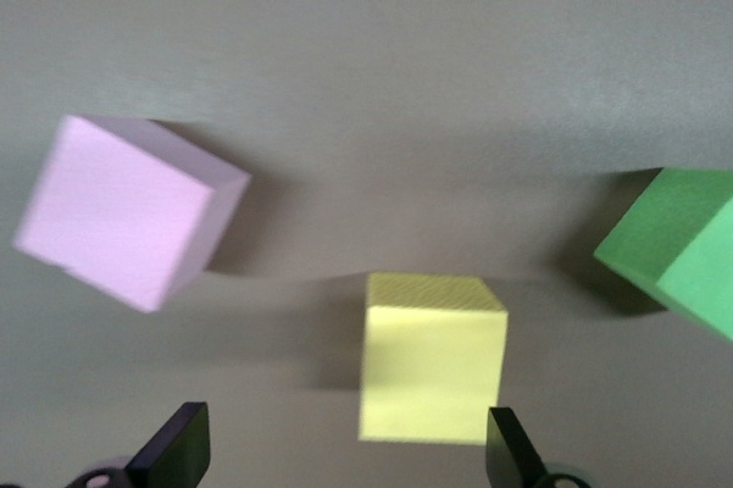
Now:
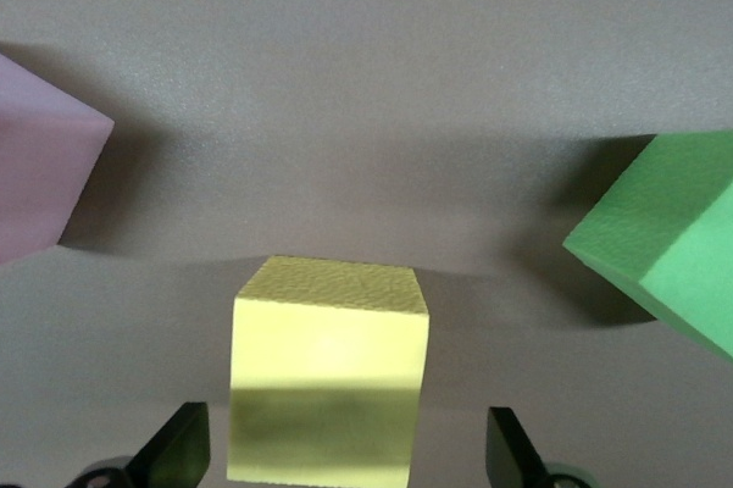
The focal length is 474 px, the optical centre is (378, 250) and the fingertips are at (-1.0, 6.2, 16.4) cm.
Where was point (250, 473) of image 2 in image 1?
[377, 434]
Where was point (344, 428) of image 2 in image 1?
[445, 399]
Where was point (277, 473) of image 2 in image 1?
[396, 434]
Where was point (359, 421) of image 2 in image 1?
[456, 394]
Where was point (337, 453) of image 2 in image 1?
[440, 417]
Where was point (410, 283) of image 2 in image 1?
[483, 289]
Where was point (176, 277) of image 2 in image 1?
[298, 291]
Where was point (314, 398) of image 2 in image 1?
[423, 377]
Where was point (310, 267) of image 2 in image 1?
[405, 280]
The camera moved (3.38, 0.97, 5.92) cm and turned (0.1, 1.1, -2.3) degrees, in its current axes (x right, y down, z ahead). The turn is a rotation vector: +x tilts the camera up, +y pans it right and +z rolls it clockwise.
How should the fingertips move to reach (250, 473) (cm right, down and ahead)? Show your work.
Same point in image 1: (377, 434)
Lens distortion: small
Without the rotation = (377, 434) rotated by (-0.1, -1.1, 2.3) degrees = (360, 435)
Shift in x = 360 - 250 = 110 px
Pixels from centre = 360 - 378 = -18 px
Depth = (focal length * move right - pixels from centre * move ahead) / shift = (474 * 3.38 - (-18) * 5.92) / 110 = (1602.12 - (-106.56)) / 110 = 1708.68 / 110 = 15.5 cm
Right of the camera = (x - centre x) * depth / focal length = (250 - 378) * 15.5 / 474 = -4.2 cm
Down from the camera = (y - centre y) * depth / focal length = (473 - 250) * 15.5 / 474 = 7.3 cm
From the fingertips = (right, down, depth) - fingertips = (-4.2, 7.3, 15.5) - (-1.0, 6.2, 16.4) = (-3.2, 1.1, -0.9) cm
Between the fingers? maybe
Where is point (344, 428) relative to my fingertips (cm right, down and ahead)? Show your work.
Same point in image 1: (445, 399)
Lens distortion: small
Without the rotation = (445, 399) rotated by (-0.1, -1.1, 2.3) degrees = (430, 402)
Shift in x = 430 - 344 = 86 px
Pixels from centre = 430 - 378 = 52 px
Depth = (focal length * move right - pixels from centre * move ahead) / shift = (474 * 3.38 - 52 * 5.92) / 86 = (1602.12 - 307.84) / 86 = 1294.28 / 86 = 15.0 cm
Right of the camera = (x - centre x) * depth / focal length = (344 - 378) * 15.0 / 474 = -1.1 cm
Down from the camera = (y - centre y) * depth / focal length = (428 - 250) * 15.0 / 474 = 5.6 cm
From the fingertips = (right, down, depth) - fingertips = (-1.1, 5.6, 15.0) - (-1.0, 6.2, 16.4) = (-0.1, -0.6, -1.4) cm
Between the fingers? yes
